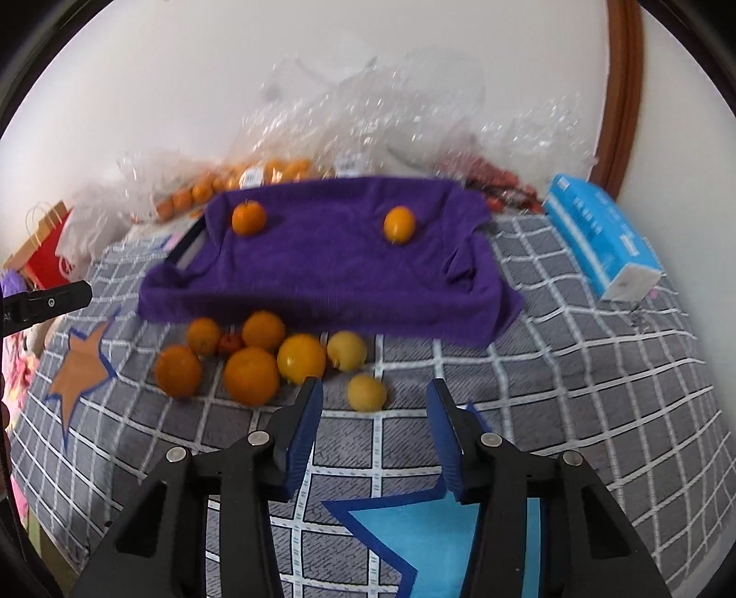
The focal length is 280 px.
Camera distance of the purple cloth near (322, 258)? 270 millimetres
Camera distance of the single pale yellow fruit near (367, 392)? 169 millimetres
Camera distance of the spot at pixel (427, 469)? 147 millimetres
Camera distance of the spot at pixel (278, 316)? 207 millimetres
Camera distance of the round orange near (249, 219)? 289 millimetres
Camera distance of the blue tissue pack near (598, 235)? 207 millimetres
